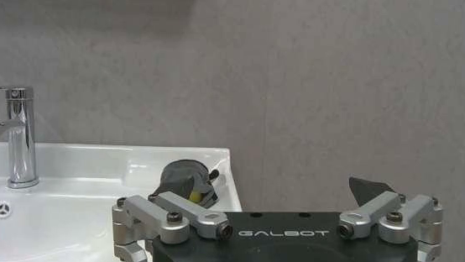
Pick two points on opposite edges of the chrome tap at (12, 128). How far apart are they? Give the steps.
Physical size ≈ 19.1 cm
Edges: (10, 87), (16, 187)
Size in the image = √((16 − 10)² + (187 − 87)²) = 100 px
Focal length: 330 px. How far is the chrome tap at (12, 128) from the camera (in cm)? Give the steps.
Distance = focal length × physical size / size in the image = 330 × 19.1 / 100 = 63.0 cm
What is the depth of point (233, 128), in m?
0.765
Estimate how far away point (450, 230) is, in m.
0.885
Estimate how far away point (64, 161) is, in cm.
67.9
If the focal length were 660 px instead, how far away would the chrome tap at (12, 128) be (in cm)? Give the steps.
Distance = focal length × physical size / size in the image = 660 × 19.1 / 100 = 126.1 cm
